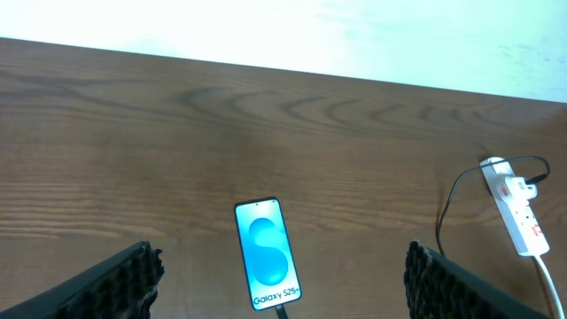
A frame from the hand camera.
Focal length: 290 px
in-plane offset from the gripper axis to the phone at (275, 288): 16 mm left, then 283 mm down
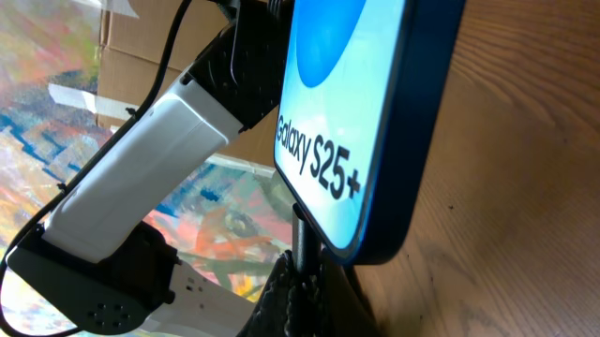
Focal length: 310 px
in-plane offset from the gripper axis to the phone: 12 mm right, then 69 mm up
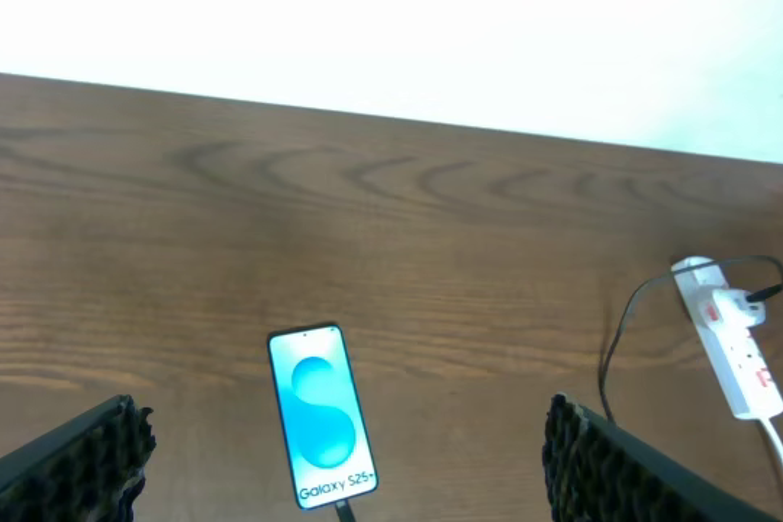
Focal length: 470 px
in-plane offset from the gripper axis to the phone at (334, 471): 16 mm left, then 281 mm down
